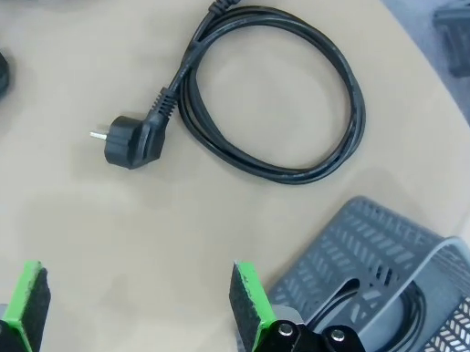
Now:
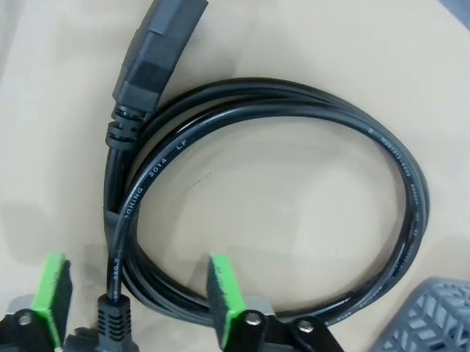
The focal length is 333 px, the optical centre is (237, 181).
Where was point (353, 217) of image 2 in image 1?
[364, 72]
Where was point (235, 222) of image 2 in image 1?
[297, 55]
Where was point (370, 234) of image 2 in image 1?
[372, 87]
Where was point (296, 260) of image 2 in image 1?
[325, 90]
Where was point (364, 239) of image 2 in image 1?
[368, 89]
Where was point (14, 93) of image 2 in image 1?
out of view
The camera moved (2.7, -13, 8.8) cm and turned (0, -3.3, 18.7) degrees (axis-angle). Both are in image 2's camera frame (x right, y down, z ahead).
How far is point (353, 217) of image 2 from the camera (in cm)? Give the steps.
Same point in image 1: (364, 72)
Lens distortion: too large to triangulate
Depth: about 14.3 cm
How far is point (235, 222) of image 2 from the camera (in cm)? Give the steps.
Same point in image 1: (297, 55)
Lens distortion: too large to triangulate
Depth: about 15.5 cm
